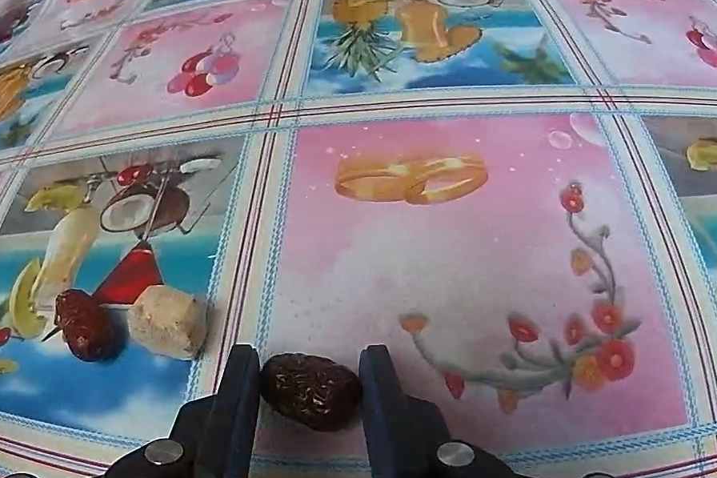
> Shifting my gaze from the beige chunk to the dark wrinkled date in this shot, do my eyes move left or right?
Right.
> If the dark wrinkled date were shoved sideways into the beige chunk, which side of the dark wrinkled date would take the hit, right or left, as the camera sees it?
Left.
